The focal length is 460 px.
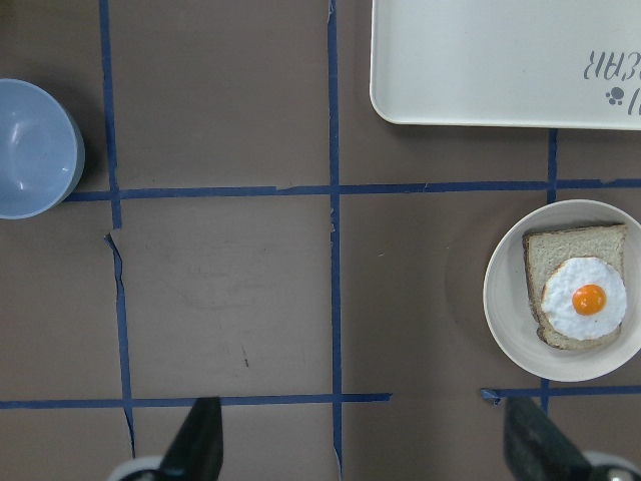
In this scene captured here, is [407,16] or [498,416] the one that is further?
[498,416]

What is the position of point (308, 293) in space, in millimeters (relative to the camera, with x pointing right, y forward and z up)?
(-18, 523, -60)

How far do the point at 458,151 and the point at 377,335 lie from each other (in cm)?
22.4

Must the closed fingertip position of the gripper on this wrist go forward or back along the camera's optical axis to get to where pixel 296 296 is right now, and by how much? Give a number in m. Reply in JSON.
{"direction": "forward", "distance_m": 0.363}

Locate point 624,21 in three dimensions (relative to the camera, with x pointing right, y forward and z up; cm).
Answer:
(32.2, 49.5, 23.5)

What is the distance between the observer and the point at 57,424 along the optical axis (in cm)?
53.6

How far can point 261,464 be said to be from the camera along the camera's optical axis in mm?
543

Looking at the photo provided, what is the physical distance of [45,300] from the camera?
1.708ft

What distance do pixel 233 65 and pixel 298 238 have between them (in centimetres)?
19.9

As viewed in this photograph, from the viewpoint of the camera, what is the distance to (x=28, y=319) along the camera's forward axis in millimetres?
522

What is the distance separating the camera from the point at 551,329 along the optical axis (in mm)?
510

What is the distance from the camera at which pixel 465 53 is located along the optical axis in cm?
49.7

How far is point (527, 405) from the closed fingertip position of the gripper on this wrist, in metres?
0.05

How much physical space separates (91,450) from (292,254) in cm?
33.1

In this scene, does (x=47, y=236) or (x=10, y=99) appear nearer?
(x=10, y=99)

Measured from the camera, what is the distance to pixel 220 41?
494 millimetres

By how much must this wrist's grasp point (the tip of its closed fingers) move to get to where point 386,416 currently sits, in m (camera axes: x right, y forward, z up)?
(0.059, 0.379, -0.147)

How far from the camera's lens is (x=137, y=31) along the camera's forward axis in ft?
1.61

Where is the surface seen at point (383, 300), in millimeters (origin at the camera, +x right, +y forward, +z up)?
(66, 525, -69)

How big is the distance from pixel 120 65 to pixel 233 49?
0.12m

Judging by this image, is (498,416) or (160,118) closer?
(160,118)

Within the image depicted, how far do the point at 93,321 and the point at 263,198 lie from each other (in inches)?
9.37

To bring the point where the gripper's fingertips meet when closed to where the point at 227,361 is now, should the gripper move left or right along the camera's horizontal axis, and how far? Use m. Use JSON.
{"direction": "left", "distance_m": 0.123}

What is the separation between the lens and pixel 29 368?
0.53m

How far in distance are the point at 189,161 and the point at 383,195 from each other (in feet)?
0.71
